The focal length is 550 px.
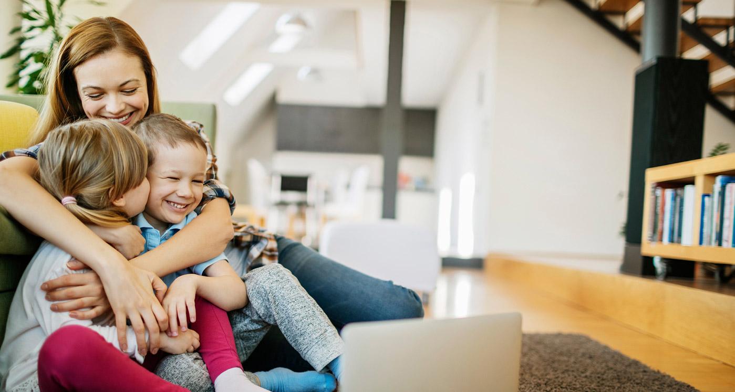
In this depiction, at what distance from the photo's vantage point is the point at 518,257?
4.26 metres

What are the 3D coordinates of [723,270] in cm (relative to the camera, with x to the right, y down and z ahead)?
(138, 29, 212)

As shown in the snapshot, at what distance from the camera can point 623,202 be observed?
4750mm

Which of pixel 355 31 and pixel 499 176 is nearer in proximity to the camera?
pixel 499 176

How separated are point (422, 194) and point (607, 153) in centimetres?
393

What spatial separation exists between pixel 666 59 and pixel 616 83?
2.61m

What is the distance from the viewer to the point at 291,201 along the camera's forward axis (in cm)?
711

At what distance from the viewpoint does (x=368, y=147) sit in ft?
29.8

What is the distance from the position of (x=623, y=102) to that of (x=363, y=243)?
3440 mm

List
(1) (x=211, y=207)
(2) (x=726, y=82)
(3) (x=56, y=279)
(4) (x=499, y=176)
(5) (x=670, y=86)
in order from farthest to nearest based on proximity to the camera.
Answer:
(4) (x=499, y=176) → (2) (x=726, y=82) → (5) (x=670, y=86) → (1) (x=211, y=207) → (3) (x=56, y=279)

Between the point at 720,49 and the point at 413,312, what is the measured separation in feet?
12.6

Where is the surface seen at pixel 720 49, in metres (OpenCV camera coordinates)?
(2.52, -1.05, 3.91)

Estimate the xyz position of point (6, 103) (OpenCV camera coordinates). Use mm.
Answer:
(-789, -202, 1193)

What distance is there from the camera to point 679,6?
2523 millimetres

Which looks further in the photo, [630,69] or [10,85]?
[630,69]

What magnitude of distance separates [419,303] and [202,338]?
513 mm

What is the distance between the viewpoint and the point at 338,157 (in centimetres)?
923

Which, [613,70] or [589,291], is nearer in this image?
[589,291]

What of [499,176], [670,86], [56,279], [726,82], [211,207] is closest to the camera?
[56,279]

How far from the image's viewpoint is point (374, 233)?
96.5 inches

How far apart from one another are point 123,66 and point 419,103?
8362 mm

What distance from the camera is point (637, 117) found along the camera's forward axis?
2.52 meters

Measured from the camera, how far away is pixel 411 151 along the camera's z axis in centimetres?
922
